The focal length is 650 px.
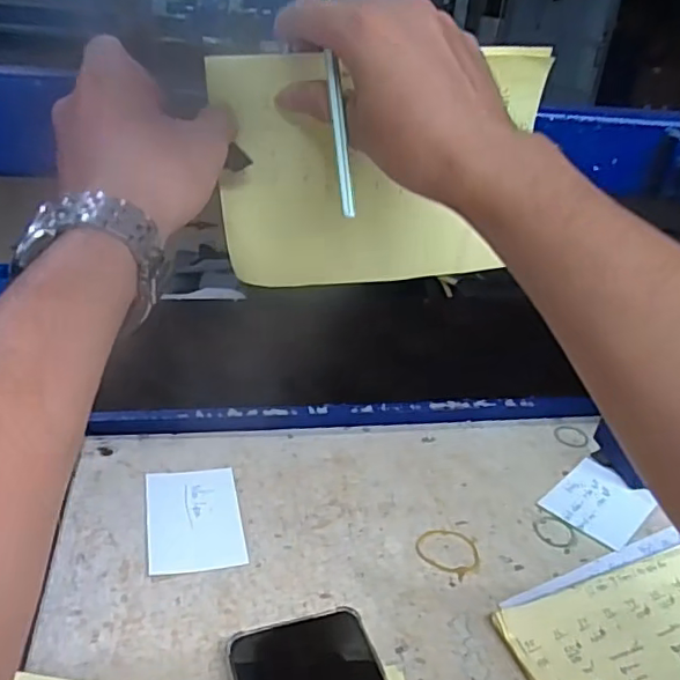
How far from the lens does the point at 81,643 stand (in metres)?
0.356

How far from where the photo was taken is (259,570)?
41.2cm

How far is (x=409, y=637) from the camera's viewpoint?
14.97 inches

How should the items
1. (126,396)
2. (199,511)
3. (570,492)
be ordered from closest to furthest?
(199,511) → (570,492) → (126,396)

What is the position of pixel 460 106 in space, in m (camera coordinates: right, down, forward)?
(0.057, -0.111, 0.306)

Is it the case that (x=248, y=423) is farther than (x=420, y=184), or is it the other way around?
(x=248, y=423)

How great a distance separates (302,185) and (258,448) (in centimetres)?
21.7

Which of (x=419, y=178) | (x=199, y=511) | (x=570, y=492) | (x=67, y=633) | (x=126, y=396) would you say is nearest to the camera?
(x=419, y=178)

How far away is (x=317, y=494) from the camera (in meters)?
0.480

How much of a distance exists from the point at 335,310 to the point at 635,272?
4.474 ft

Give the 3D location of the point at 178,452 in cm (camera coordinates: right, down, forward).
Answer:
(-12.7, 8.9, 50.7)

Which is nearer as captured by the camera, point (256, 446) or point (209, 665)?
point (209, 665)

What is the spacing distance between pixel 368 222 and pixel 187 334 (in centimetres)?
119.4

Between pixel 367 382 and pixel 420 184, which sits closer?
pixel 420 184

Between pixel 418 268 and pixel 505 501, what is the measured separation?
191mm

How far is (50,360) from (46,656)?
8.64 inches

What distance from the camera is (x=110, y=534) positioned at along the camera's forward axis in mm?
424

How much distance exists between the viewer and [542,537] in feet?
1.514

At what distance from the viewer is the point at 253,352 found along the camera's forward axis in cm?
160.7

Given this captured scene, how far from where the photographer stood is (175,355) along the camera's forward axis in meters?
1.554

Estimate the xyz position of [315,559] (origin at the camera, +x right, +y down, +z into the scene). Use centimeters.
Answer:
(-1.6, 14.5, 42.6)

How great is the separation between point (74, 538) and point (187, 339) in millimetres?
1165

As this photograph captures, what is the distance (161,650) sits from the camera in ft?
1.176
